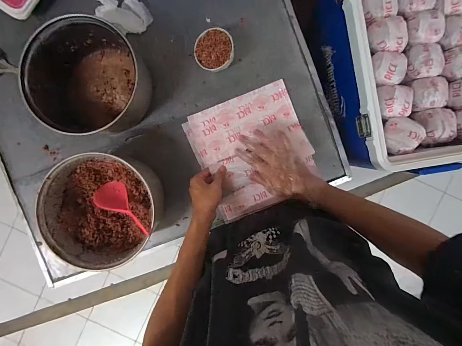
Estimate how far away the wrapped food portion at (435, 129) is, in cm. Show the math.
Edges: (411, 118), (456, 118)
Actual size ≈ 9.8 cm
Size in the image = 456 − 411 = 45 px
Focal length ≈ 260 px
Distance = focal length × actual size ÷ size in the image = 260 × 9.8 ÷ 45 = 56.6 cm
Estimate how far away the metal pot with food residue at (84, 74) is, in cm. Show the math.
Edges: (18, 74), (150, 75)
Actual size ≈ 28.8 cm
Size in the image = √((150 − 18)² + (75 − 74)²) = 132 px
Distance = focal length × actual size ÷ size in the image = 260 × 28.8 ÷ 132 = 56.7 cm
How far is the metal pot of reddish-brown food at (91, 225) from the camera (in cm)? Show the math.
Edges: (36, 210), (163, 210)
Actual size ≈ 27.9 cm
Size in the image = 163 − 36 = 127 px
Distance = focal length × actual size ÷ size in the image = 260 × 27.9 ÷ 127 = 57.1 cm
